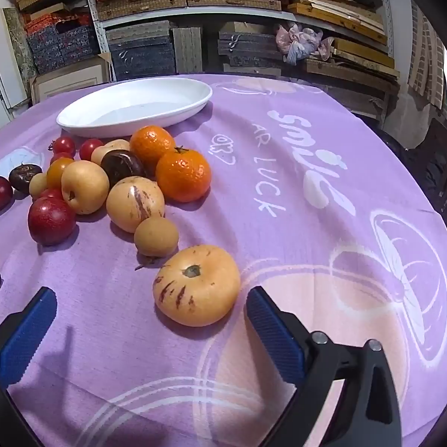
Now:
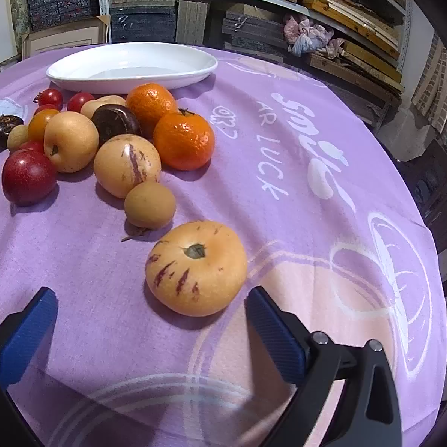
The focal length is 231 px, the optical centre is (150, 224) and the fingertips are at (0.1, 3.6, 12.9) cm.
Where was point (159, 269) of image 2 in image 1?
[162, 288]
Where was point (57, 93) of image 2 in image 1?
[69, 140]
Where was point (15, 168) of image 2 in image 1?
[39, 214]
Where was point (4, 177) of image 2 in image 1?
[30, 222]
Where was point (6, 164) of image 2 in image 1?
[30, 211]
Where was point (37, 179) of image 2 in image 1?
[59, 222]
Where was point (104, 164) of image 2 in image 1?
[114, 205]
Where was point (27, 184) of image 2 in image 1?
[51, 227]
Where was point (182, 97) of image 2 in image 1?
[182, 132]
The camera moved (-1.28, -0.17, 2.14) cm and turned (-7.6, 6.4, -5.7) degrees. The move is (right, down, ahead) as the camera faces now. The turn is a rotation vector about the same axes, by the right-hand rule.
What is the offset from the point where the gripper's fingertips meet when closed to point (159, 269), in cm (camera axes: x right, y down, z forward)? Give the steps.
Match in image 1: (162, 288)
Lens distortion: small
With the camera's turn undone = (162, 288) rotated by (7.6, -6.4, 5.7) degrees = (131, 256)
Parallax in x = 131 - 159 = -28 px
Pixels from centre = 131 - 150 = -19 px
Depth = (focal length × move right - pixels from centre × move ahead) / parallax = (231 × (-1.28) - (-19) × 2.14) / (-28) = (-295.68 - (-40.66)) / (-28) = -255.02 / (-28) = 9.1 cm
Right of the camera = (x - centre x) × depth / focal length = (159 - 150) × 9.1 / 231 = 0.4 cm
Down from the camera = (y - centre y) × depth / focal length = (269 - 224) × 9.1 / 231 = 1.8 cm
From the fingertips = (right, down, depth) - fingertips = (0.4, 1.8, 9.1) - (0.1, 3.6, 12.9) = (0.3, -1.8, -3.8) cm
Would the fingertips close on that exact spot? no
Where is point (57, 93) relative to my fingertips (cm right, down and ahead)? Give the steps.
Match in image 1: (69, 140)
Lens distortion: too large to triangulate
Estimated depth ≈ 22.8 cm
Right of the camera ≈ -11.2 cm
Down from the camera ≈ -15.8 cm
From the fingertips = (right, down, depth) - fingertips = (-11.2, -15.8, 22.8) - (0.1, 3.6, 12.9) = (-11.3, -19.4, 9.9) cm
Would the fingertips close on that exact spot? no
